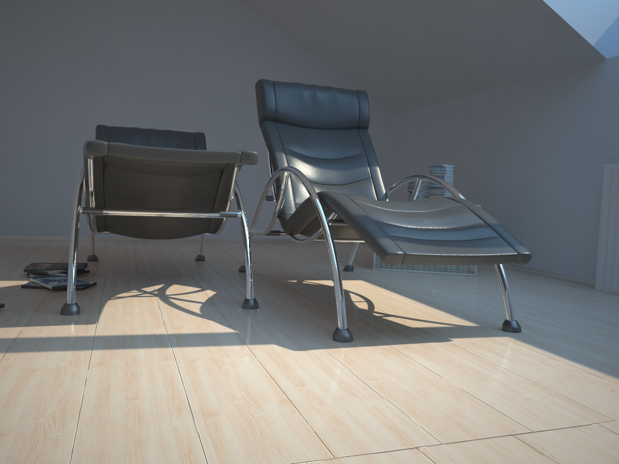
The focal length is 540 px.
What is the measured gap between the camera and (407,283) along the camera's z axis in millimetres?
3401

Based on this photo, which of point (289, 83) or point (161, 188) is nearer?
point (161, 188)

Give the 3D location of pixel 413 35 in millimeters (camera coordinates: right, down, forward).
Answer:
(862, -1631, 4457)

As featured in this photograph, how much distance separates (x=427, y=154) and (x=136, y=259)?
3.14m

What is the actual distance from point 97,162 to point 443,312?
1728 mm

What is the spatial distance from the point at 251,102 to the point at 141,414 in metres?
4.78

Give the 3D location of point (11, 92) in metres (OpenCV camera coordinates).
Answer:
(-2.75, -1.29, 4.94)

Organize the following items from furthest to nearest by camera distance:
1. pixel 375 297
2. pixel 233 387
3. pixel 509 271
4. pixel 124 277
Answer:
pixel 509 271
pixel 124 277
pixel 375 297
pixel 233 387

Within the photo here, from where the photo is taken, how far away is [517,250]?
2.02 m

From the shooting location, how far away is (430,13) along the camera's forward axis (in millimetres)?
4040

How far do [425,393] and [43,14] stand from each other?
5118 millimetres

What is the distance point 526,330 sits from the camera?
2242 millimetres

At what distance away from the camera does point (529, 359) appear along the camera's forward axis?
6.01 ft

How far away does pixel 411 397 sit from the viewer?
4.70 ft

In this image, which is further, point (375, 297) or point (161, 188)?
point (375, 297)

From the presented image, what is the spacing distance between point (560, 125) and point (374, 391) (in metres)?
3.16

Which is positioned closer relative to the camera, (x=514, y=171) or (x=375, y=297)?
(x=375, y=297)

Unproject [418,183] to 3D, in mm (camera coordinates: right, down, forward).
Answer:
(600, -264, 2946)

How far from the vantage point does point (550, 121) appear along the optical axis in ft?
13.0

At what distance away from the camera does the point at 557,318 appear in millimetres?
2505

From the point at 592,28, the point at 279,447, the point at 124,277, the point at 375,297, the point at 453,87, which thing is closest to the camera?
the point at 279,447

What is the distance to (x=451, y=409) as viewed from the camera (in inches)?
53.5

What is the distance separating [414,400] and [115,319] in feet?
4.25
